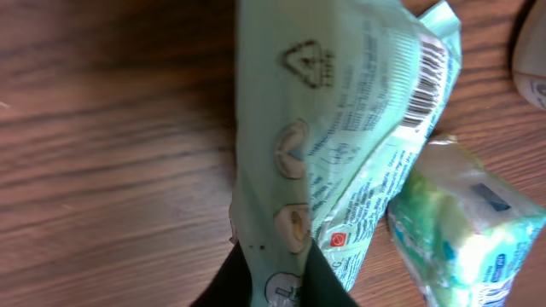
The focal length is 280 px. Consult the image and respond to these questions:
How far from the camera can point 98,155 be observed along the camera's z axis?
0.10 meters

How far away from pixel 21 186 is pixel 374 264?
18.0 centimetres

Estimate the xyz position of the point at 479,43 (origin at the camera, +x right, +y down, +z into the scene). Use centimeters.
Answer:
(7.7, -4.1, 10.2)

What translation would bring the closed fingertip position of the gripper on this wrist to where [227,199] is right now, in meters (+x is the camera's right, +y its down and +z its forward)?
(-0.019, -0.014, 0.024)

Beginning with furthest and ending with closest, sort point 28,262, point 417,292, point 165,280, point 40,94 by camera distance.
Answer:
1. point 417,292
2. point 165,280
3. point 28,262
4. point 40,94

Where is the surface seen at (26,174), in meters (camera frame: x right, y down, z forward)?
(-0.086, 0.007, 0.095)

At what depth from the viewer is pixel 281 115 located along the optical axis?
0.06 metres

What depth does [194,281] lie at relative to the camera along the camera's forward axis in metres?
0.15

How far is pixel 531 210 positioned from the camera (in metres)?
0.09

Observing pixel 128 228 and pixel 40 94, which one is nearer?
pixel 40 94

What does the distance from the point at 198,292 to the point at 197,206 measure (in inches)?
2.55

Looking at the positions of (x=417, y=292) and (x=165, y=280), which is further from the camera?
(x=417, y=292)

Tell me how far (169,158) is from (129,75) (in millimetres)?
32

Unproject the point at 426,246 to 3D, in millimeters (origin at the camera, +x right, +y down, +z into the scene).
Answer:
(60, 36, 109)

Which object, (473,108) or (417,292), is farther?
(417,292)

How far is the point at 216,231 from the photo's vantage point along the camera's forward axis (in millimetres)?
129

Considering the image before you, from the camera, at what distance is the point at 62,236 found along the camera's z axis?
0.11 m

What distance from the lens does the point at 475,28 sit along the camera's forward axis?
0.10 meters

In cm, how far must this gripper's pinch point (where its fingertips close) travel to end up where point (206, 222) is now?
4.1

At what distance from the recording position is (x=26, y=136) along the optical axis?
0.290 feet

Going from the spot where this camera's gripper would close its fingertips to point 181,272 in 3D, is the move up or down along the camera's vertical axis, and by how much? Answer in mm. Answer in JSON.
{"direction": "down", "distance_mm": 26}

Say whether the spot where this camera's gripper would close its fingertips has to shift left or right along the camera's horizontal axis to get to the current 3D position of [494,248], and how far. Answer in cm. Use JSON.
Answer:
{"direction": "right", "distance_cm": 7.1}

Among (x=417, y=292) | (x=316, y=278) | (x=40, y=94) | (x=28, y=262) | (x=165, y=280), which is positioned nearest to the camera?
(x=316, y=278)

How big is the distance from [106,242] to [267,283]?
0.295ft

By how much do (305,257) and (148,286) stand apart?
0.11 m

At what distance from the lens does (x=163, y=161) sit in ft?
0.34

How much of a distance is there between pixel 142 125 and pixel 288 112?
58 mm
